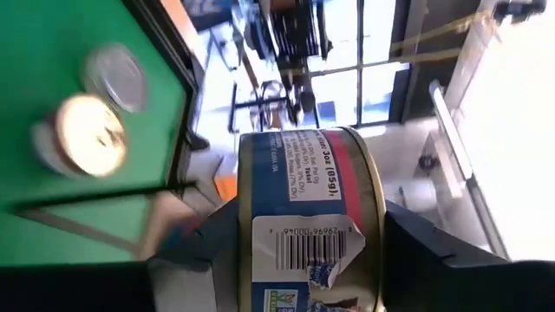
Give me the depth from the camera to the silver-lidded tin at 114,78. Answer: The camera sees the silver-lidded tin at 114,78 at a depth of 34.2 centimetres.
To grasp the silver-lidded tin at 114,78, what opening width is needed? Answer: The silver-lidded tin at 114,78 is roughly 8.4 centimetres across.
